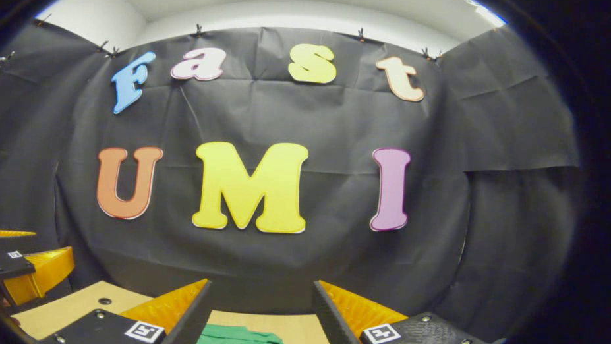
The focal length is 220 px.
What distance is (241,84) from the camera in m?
0.712

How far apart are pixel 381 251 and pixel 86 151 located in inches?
48.36

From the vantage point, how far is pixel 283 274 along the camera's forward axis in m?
0.583

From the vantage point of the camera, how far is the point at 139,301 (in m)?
0.416

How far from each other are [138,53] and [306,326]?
5.066ft

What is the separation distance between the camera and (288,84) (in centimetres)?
74.3

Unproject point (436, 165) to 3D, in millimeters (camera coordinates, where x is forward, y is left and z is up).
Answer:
(731, -536, 43)

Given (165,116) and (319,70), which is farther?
(319,70)

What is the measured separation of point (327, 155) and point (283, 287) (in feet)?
1.663

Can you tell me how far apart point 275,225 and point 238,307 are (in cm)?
35.9

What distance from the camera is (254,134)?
26.38 inches

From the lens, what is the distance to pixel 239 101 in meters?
0.692

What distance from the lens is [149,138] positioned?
593 millimetres

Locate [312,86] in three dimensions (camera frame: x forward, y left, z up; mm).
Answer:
(755, -39, 373)

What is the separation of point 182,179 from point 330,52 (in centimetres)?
87.4

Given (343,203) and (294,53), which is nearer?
(343,203)

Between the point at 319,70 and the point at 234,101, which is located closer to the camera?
the point at 234,101

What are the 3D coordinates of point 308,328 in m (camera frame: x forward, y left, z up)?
(0.497, -0.043, -0.558)

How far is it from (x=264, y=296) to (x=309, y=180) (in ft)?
1.488

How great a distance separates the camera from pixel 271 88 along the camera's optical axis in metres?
0.728

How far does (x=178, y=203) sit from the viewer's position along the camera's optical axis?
1.875 ft
